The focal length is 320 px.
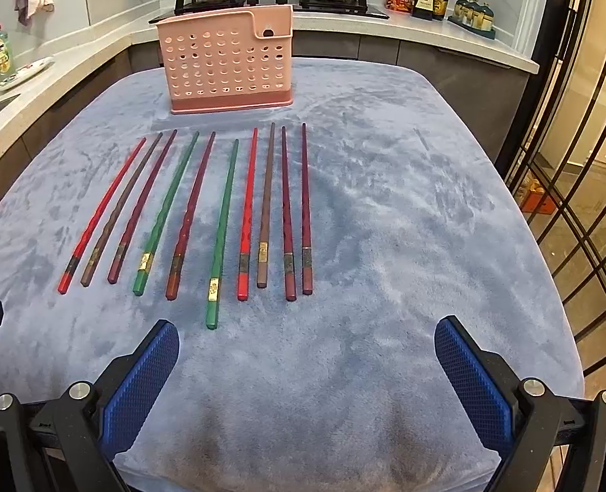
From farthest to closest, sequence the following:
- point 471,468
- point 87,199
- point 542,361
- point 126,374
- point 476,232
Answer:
1. point 87,199
2. point 476,232
3. point 542,361
4. point 471,468
5. point 126,374

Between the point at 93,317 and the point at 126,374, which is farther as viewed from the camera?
the point at 93,317

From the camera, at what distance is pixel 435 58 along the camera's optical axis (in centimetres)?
77.0

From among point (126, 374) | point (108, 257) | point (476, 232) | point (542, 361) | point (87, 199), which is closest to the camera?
point (126, 374)

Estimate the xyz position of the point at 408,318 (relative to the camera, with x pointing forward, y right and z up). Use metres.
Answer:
(0.215, 0.075, -0.052)

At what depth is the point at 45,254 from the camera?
0.803 feet

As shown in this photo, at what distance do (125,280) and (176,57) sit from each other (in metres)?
0.310

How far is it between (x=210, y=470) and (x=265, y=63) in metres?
0.440

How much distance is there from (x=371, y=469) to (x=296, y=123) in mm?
375

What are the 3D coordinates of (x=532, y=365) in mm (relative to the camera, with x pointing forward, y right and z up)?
(184, 175, -94)

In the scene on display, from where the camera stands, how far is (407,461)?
0.151 meters

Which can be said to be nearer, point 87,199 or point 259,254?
point 259,254

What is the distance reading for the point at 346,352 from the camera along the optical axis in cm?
20.0

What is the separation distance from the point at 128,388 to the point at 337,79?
0.549m

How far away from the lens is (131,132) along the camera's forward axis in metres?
0.386

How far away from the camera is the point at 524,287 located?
0.229 metres

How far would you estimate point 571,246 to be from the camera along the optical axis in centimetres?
120.5

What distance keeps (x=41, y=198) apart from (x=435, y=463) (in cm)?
48.2

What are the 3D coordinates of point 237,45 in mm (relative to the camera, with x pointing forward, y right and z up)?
(345, -87, 260)

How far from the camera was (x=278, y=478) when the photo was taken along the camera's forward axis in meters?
0.146

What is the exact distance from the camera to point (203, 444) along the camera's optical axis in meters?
0.157

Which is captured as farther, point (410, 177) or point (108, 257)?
point (410, 177)

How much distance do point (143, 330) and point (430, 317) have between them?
8.27 inches
